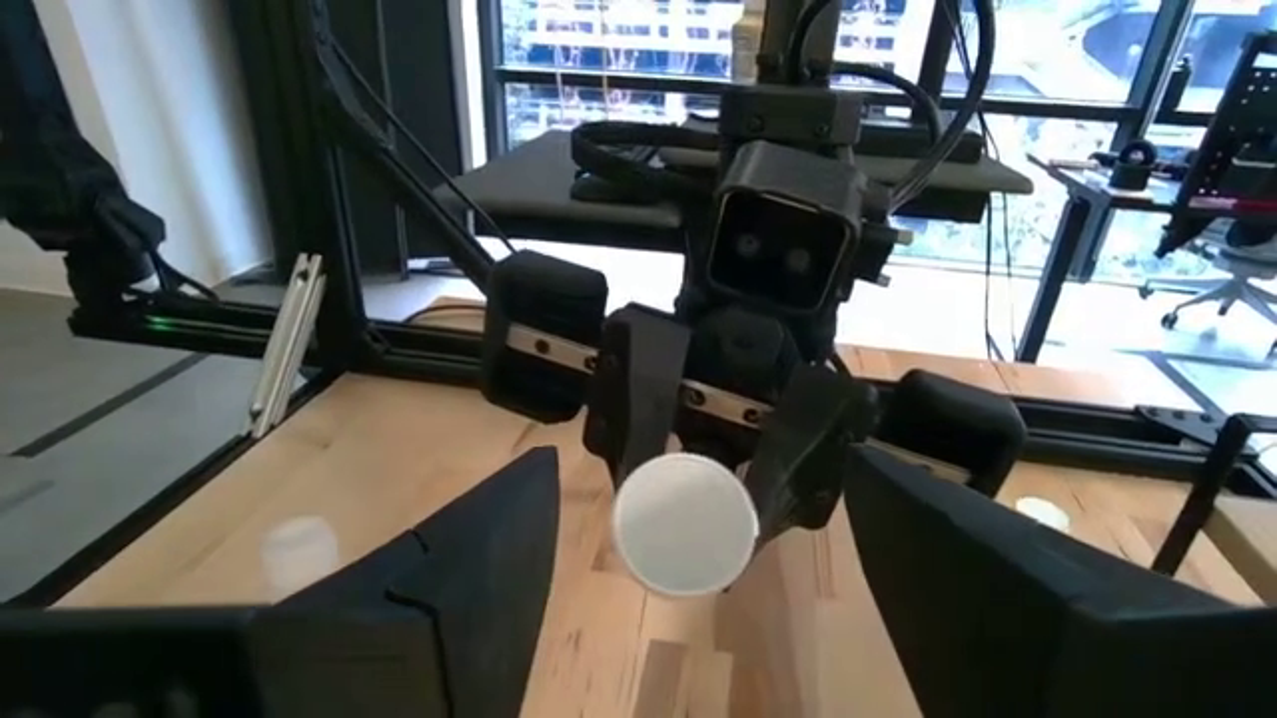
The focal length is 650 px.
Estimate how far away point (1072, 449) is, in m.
0.498
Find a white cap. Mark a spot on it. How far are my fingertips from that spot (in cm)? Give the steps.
Where the fingertips would meet: at (715, 470), depth ≈ 10.9 cm
White cap: at (685, 517), depth ≈ 11.6 cm
Forward = object depth - fingertip depth = 11.6 - 10.9 = 0.7 cm
Right of the fingertips ≈ -0.5 cm
Down from the fingertips ≈ 1.0 cm
Distance = √(forward² + right² + down²) = √(0.7² + (-0.5)² + 1.0²) = 1.3 cm
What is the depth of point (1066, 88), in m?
3.153
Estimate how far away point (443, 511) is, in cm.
8.0
